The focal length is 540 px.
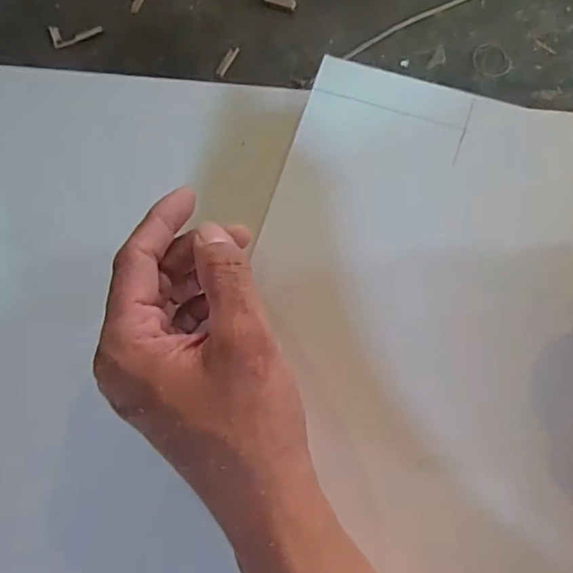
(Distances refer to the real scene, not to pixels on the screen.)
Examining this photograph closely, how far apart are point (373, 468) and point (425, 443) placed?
2.7cm

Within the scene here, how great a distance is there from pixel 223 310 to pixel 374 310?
0.09 m

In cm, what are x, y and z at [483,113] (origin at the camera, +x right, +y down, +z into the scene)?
(10.1, -8.8, 26.3)

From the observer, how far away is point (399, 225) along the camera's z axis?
268 millimetres

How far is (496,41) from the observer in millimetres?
1073

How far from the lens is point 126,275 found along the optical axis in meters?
0.23

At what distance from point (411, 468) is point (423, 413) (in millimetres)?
26

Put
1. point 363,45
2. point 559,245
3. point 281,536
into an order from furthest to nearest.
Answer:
point 363,45 → point 559,245 → point 281,536

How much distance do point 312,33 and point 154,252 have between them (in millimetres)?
1067

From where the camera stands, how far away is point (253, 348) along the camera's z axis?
0.21 meters

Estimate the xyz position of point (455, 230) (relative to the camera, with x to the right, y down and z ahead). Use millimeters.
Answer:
(85, -28, 264)

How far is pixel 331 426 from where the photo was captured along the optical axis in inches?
10.28

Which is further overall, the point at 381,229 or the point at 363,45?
the point at 363,45

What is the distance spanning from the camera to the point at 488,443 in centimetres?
25.5

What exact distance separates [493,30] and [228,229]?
42.19 inches

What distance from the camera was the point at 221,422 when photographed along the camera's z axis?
207 millimetres

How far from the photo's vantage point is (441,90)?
268 mm

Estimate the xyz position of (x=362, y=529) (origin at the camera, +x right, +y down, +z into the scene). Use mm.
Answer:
(35, 111, 254)

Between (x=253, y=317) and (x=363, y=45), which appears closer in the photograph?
(x=253, y=317)

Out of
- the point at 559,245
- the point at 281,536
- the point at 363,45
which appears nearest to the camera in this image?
the point at 281,536

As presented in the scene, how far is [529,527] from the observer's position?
0.24 m

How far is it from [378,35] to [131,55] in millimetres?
559
